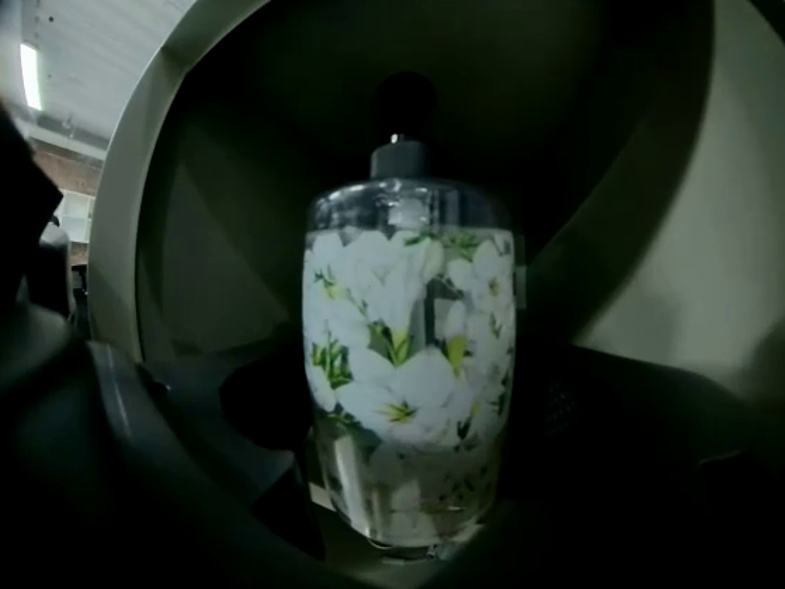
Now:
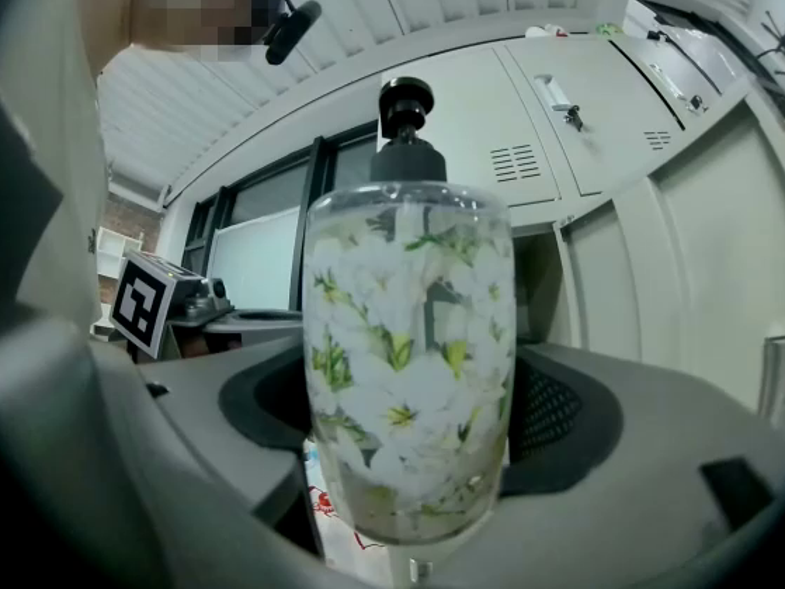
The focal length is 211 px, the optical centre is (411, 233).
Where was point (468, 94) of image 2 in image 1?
out of view
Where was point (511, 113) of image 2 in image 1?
out of view
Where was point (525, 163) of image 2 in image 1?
out of view
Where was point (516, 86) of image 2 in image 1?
out of view
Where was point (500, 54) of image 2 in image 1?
out of view
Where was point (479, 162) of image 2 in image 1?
out of view
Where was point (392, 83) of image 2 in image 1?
moved
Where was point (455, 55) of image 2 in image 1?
out of view
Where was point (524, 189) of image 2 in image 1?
out of view
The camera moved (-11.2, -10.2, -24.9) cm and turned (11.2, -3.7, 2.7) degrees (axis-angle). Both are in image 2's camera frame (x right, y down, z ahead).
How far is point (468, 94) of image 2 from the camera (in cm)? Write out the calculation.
Match in image 1: out of view, so can't triangulate
Estimated depth ≈ 36.5 cm
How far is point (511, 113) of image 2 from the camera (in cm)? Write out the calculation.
Match in image 1: out of view, so can't triangulate
Estimated depth ≈ 32.2 cm
